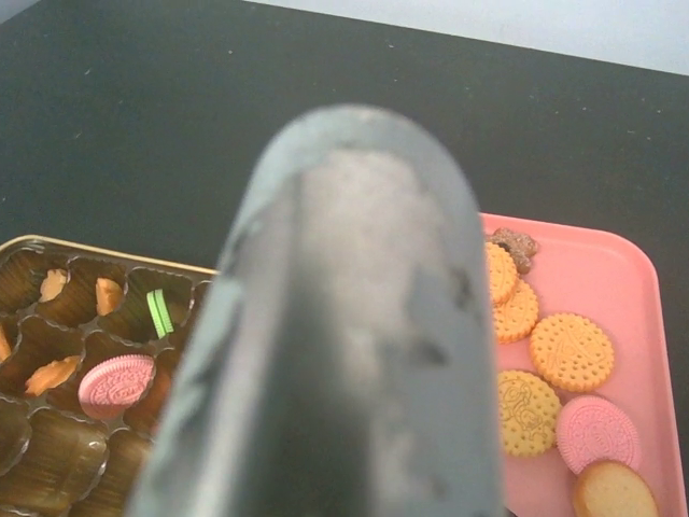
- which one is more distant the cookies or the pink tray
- the pink tray
